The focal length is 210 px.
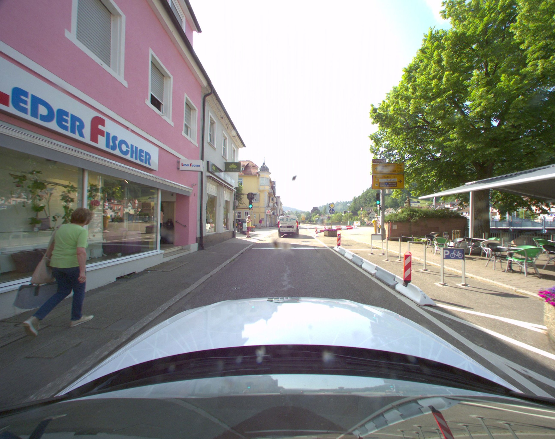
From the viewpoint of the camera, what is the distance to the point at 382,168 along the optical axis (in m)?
15.4

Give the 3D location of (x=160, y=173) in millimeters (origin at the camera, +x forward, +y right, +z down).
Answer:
(6689, -3892, -1431)

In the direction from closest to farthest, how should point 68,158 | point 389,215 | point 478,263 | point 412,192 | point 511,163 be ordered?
1. point 68,158
2. point 478,263
3. point 511,163
4. point 389,215
5. point 412,192

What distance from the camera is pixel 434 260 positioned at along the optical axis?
24.9ft

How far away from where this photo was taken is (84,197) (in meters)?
5.15

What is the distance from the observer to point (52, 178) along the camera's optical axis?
180 inches

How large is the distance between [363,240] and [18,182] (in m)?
15.0

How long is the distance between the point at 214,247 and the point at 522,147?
43.8 feet

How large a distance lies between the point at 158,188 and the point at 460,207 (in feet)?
61.5

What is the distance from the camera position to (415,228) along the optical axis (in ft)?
48.8

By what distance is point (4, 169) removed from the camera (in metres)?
3.78

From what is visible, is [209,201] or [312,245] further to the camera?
[209,201]

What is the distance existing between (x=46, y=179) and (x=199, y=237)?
18.5 feet

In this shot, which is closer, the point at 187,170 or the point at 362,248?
the point at 187,170

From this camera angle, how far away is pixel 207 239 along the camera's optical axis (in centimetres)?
1056

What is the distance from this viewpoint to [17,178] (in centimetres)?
345

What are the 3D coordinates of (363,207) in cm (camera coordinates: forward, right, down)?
(3913, 1541, -207)

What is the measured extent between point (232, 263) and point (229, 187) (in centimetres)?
799

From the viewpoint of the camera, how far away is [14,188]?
3.85 m

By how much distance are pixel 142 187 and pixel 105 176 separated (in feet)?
6.32

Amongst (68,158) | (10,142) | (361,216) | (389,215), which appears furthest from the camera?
(361,216)

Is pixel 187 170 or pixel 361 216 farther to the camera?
pixel 361 216

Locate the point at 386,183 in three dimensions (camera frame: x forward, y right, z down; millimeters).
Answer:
(15296, 7733, -2550)
